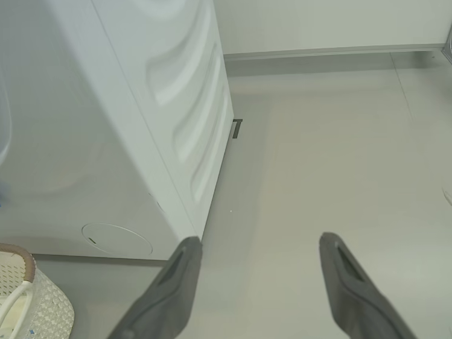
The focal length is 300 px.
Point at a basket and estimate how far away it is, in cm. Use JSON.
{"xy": [26, 266], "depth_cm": 39.3}
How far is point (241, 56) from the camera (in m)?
0.849
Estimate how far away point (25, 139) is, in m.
0.310
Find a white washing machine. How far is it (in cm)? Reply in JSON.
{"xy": [116, 139], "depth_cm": 30.2}
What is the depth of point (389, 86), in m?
0.818
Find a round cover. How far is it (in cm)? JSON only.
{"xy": [115, 238], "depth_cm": 47.1}
